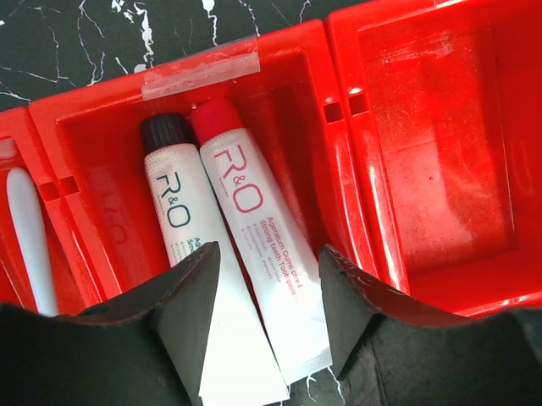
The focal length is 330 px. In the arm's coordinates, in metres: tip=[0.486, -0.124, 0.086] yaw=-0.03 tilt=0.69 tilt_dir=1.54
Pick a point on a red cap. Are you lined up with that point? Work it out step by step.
Red cap: pixel (215, 117)
Where the gripper would land if lowered vertically: (268, 233)
Error right in the image ~ -0.030 m
Error up in the image ~ 0.060 m
Image right, in the arm's axes = (cos(yaw), sin(yaw)) = (cos(-0.03), sin(-0.03)) = (1.000, -0.030)
Image up, in the arm's axes = (-sin(yaw), cos(yaw)) = (0.030, 1.000)
Move = error right * image right + error up * image up = -0.030 * (1.000, -0.030) + 0.060 * (0.030, 1.000) = (-0.028, 0.061) m
Target = tip + move = (0.486, -0.124) + (-0.028, 0.061) = (0.458, -0.063) m
Length of the move = sqrt((-0.028)**2 + 0.061**2) = 0.067 m
Lined up (within 0.02 m)? 0.067 >= 0.02, so no
